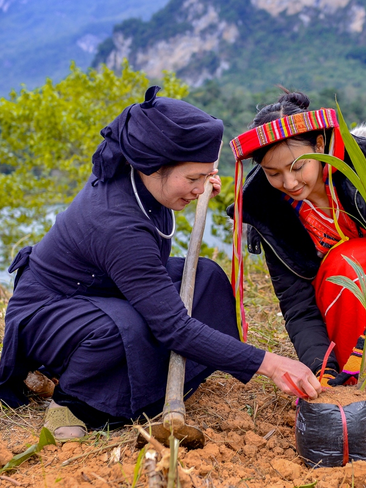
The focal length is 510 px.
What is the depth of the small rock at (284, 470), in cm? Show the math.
Edges: (270, 462), (300, 475)
Actual size ≈ 8.9 cm
Apparent size = √((300 - 270)² + (475 - 462)²) = 33 px
Distance from the camera = focal length · actual size / apparent size = 510 · 8.9 / 33 = 137.5 cm
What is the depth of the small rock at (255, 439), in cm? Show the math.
Edges: (244, 435), (263, 446)
Actual size ≈ 6.9 cm
Apparent size = √((263 - 244)² + (446 - 435)²) = 22 px
Distance from the camera = focal length · actual size / apparent size = 510 · 6.9 / 22 = 160.0 cm
